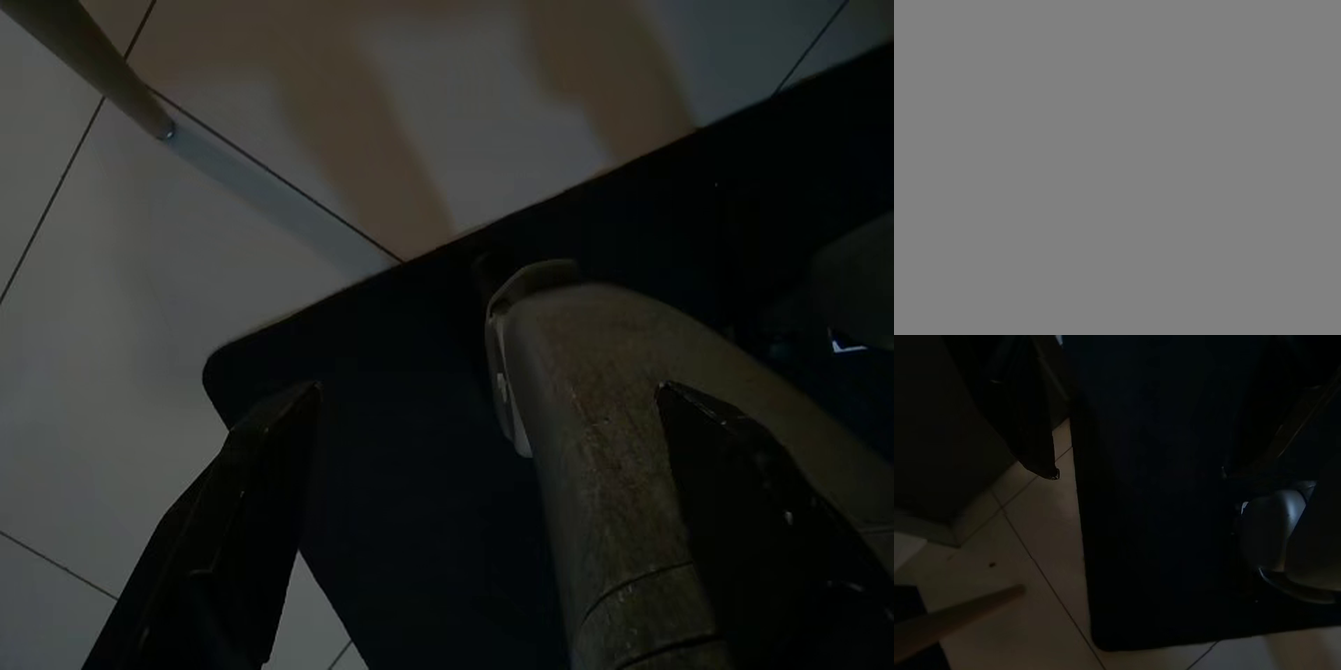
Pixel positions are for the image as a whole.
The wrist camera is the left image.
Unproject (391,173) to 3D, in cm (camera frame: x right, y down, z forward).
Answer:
(-5.7, -16.4, 56.2)

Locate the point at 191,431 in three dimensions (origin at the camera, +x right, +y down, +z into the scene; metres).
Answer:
(-0.275, 0.101, 0.594)

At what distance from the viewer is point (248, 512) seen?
2.99 inches

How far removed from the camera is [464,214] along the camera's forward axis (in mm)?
576

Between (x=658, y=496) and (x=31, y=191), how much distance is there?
0.642m

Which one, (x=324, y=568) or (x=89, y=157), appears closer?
(x=89, y=157)

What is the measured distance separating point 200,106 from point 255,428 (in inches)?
21.80

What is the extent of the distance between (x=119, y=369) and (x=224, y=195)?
8.40 inches

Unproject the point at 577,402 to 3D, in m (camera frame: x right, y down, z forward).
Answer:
(0.034, 0.018, 0.148)

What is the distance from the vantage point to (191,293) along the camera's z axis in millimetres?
566

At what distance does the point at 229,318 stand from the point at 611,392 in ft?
1.672

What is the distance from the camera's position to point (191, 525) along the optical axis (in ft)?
0.232

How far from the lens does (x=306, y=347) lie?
590 millimetres

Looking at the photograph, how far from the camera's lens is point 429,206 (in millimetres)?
571

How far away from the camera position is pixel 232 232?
557mm

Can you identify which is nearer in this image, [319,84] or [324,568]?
[319,84]

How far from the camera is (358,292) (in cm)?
58.2

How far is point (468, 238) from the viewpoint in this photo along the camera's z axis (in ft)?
1.904

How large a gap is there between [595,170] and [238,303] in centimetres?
39.6

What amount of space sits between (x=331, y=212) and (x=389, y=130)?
100mm
